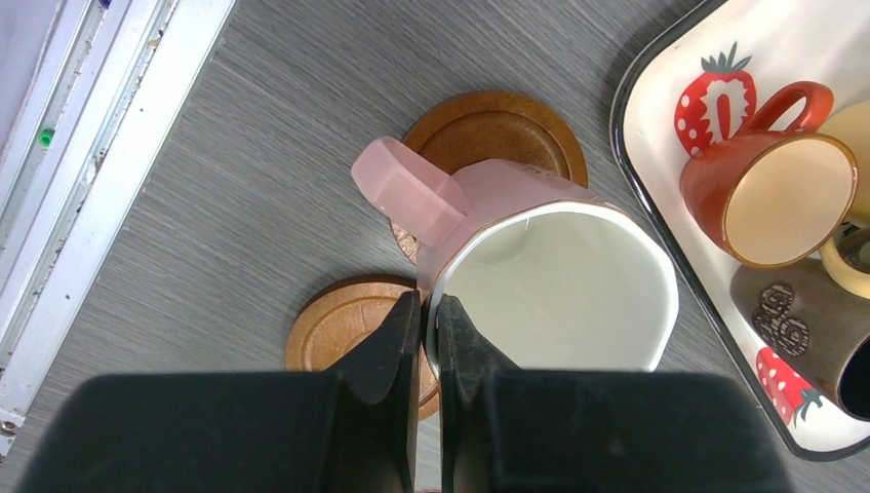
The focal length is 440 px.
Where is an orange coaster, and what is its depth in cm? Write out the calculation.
Location: (487, 123)
Edge pixels: (413, 126), (577, 142)
Span in the image = √((577 - 413)² + (142 - 126)²) = 165 px
True span ≈ 8.6 cm
Depth = focal length × true span / span in the image = 440 × 8.6 / 165 = 22.9 cm
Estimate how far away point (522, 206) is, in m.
0.127
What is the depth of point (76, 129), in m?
0.230
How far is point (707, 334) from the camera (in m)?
0.299
